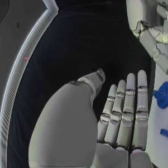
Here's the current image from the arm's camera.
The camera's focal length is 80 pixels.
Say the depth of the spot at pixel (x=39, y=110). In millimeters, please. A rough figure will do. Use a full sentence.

The spot at pixel (x=39, y=110) is at a depth of 671 mm.

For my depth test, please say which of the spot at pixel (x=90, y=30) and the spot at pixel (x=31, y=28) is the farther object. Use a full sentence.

Of the spot at pixel (x=90, y=30) and the spot at pixel (x=31, y=28), the one sitting further away is the spot at pixel (x=31, y=28).

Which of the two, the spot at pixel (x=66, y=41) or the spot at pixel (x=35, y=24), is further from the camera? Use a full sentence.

Of the spot at pixel (x=66, y=41) and the spot at pixel (x=35, y=24), the camera is farther from the spot at pixel (x=35, y=24).

